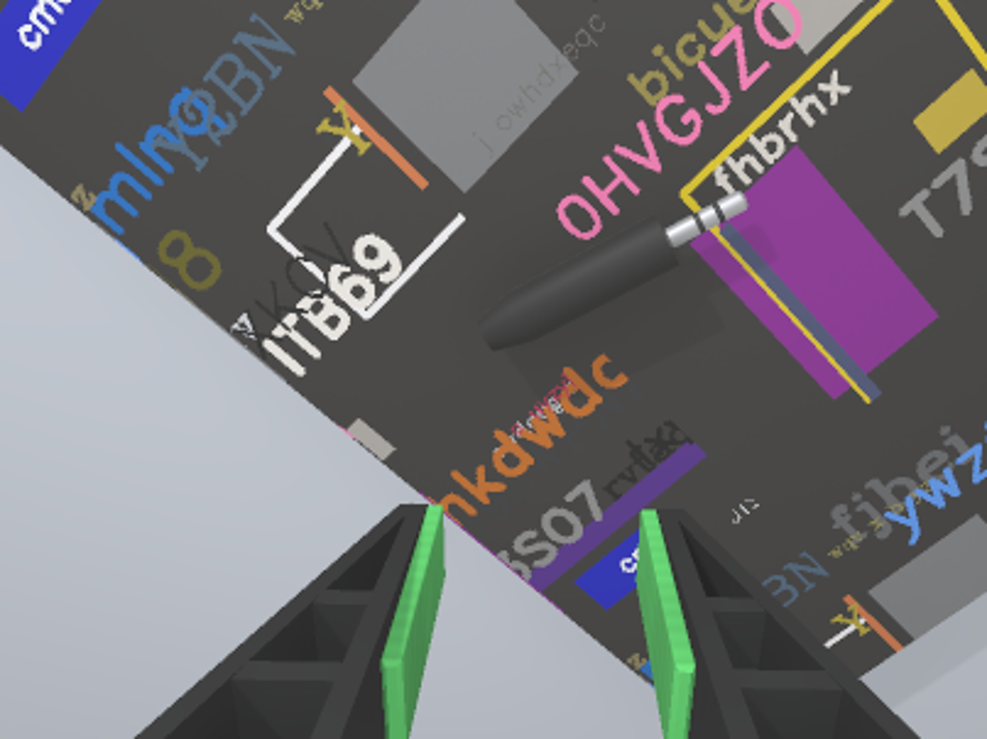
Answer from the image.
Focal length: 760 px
In the wrist camera's image, what's the vertical gap between the book and the gripper's pointing direction (centimetres)? Leave out the unit. Count up as positive.
5.5
Going 9 cm along the direction the fingers point: short of the book still? True or false?
False.
After going 10 cm forward, am I still short of the spot at pixel x=495, y=627? True or false?
False.
Quick one: in the hand's frame, is the spot at pixel x=495, y=627 up or down from the tool line, and how far (centimetres)? Leave out the unit. Use signs: + is up.
-5.9
